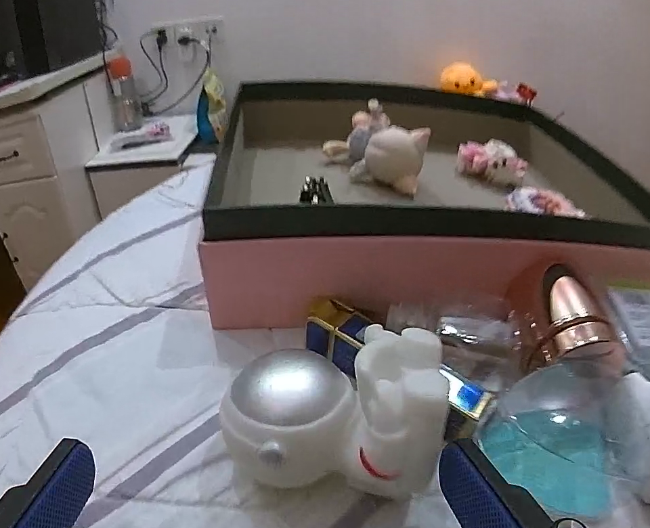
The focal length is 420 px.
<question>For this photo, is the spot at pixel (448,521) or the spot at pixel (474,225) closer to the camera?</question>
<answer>The spot at pixel (448,521).</answer>
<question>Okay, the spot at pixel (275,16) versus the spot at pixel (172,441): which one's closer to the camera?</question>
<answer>The spot at pixel (172,441).</answer>
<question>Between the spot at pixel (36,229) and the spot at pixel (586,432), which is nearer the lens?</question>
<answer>The spot at pixel (586,432).</answer>
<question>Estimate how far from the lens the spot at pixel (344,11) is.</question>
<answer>116.7 cm.</answer>
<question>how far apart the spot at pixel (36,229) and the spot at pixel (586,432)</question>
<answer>129.6 cm.</answer>
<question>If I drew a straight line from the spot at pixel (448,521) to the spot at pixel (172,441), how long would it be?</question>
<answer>9.9 cm.</answer>
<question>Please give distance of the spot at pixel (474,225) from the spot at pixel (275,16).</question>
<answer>129.5 cm.</answer>
